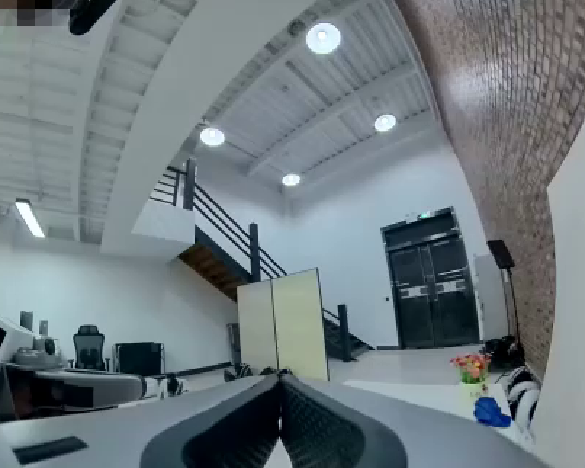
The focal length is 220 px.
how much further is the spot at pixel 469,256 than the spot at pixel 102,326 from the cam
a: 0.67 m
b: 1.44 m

b

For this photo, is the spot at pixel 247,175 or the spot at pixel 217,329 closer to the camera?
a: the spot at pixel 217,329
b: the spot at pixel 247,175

a

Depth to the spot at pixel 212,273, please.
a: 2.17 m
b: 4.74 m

b

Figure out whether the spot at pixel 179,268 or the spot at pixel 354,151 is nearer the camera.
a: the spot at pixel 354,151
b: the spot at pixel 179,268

b

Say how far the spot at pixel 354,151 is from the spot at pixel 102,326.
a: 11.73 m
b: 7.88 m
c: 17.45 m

b

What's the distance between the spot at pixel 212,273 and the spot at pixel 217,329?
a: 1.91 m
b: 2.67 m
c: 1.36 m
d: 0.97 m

c

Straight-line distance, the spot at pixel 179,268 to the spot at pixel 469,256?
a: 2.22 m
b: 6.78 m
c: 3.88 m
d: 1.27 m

b

